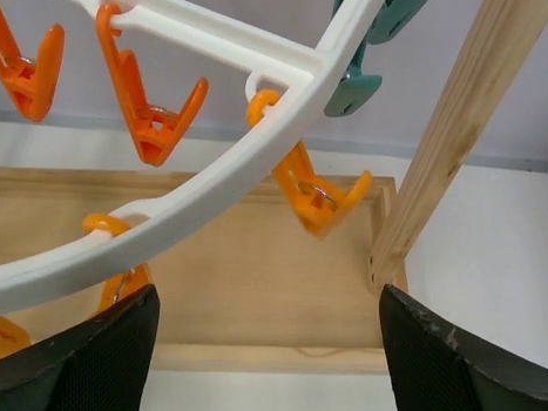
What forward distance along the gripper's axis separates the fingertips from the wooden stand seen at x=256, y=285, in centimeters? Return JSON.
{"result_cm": 22.9}

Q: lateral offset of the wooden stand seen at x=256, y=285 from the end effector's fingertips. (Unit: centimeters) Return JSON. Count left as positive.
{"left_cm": 2.3}

